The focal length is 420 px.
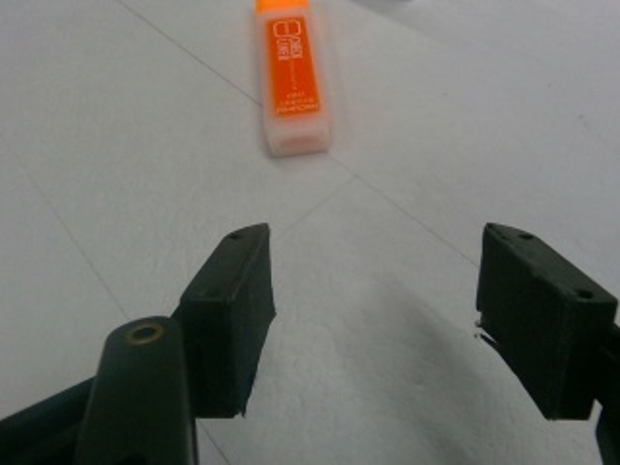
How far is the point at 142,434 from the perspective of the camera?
5.0 cm

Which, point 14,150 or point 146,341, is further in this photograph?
point 14,150

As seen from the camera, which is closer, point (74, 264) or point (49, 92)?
point (74, 264)

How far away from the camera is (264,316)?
0.296ft

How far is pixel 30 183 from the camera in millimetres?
178

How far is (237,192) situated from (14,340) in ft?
0.281

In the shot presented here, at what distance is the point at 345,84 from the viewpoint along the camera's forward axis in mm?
192

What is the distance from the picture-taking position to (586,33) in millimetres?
197

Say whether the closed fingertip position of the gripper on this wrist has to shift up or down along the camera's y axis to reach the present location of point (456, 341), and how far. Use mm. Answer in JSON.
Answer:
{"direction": "down", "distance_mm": 26}

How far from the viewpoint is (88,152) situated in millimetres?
185

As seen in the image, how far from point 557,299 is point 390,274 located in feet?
0.236

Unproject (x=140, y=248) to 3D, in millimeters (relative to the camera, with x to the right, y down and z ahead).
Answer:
(-60, 6, 154)

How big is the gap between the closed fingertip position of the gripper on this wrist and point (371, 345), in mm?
31

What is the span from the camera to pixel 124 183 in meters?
0.172

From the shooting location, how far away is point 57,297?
0.481ft

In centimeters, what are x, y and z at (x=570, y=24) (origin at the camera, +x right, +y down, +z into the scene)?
(13.2, -10.5, 20.2)

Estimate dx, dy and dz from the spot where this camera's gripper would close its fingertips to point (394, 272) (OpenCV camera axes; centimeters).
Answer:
(1.1, 0.7, 2.6)

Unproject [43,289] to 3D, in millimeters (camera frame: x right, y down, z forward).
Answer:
(-90, 19, 149)

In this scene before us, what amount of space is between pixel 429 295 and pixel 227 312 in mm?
81

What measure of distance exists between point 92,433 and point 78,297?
10.8 centimetres

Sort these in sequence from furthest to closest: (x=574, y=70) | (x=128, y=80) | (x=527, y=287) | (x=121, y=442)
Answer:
1. (x=128, y=80)
2. (x=574, y=70)
3. (x=527, y=287)
4. (x=121, y=442)

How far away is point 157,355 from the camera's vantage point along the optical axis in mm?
63

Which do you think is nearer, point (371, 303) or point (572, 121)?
point (371, 303)

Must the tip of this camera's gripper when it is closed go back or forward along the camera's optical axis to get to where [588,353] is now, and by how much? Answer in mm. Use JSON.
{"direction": "back", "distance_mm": 46}

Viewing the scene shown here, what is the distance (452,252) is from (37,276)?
143mm

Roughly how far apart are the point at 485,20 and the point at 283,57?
0.111m

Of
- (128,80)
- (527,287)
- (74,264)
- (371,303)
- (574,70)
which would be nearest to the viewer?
(527,287)
